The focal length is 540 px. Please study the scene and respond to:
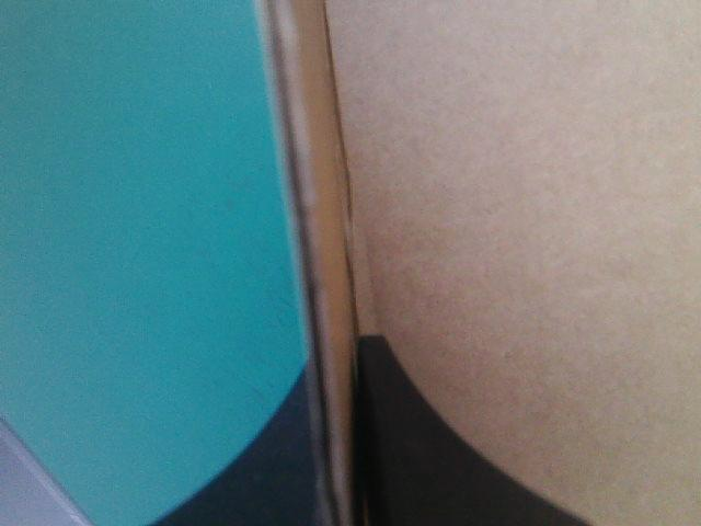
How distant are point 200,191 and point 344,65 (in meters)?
0.105

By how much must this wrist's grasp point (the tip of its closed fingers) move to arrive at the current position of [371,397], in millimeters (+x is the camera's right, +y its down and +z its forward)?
(3, -4, -26)

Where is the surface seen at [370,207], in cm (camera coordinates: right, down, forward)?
(1.1, -1.3, 24.0)

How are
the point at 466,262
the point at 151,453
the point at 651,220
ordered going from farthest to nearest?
the point at 151,453 > the point at 466,262 > the point at 651,220

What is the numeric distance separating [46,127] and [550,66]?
28.6cm

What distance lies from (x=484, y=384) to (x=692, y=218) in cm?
10.4

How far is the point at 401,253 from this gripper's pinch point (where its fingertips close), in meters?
0.123

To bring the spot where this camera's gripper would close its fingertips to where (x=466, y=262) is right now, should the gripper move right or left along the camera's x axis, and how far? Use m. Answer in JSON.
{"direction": "right", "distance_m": 0.049}

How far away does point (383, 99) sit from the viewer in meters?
0.225

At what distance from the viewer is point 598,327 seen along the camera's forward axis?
0.209 metres

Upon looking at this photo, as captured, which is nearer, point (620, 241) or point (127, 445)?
point (620, 241)

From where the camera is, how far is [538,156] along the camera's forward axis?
0.665 feet

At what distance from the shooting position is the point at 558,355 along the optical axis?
0.219 meters

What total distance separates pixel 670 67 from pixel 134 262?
286 mm

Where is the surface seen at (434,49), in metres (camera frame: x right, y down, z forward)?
(0.034, -0.072, 0.210)

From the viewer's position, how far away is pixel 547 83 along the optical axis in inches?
7.68

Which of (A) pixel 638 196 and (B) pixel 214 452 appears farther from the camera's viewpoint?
(B) pixel 214 452

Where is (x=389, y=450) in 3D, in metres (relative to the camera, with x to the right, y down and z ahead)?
(0.006, 0.030, 0.076)

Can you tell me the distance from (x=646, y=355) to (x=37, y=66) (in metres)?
0.340

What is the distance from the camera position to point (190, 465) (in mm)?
357

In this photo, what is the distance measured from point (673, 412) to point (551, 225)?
0.271 ft

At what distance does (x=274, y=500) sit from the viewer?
63mm

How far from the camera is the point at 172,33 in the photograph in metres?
0.262

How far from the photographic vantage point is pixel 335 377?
9.8 cm

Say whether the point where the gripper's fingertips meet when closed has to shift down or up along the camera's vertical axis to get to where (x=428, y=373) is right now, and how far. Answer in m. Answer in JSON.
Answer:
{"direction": "down", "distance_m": 0.031}

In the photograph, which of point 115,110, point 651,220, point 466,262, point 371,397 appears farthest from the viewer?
point 115,110

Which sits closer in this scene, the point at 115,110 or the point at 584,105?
the point at 584,105
